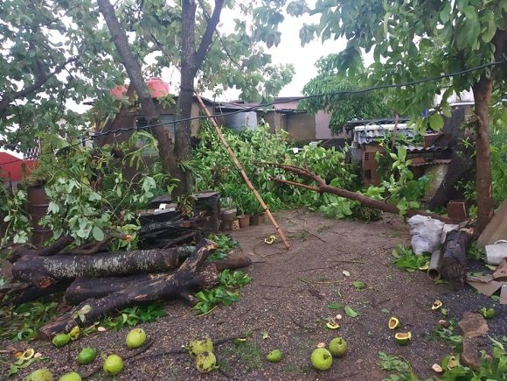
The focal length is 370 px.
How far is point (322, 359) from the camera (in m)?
2.467
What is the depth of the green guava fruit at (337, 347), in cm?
259.6
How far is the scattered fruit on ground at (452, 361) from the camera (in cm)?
234.6
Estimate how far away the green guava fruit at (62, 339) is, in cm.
296.9
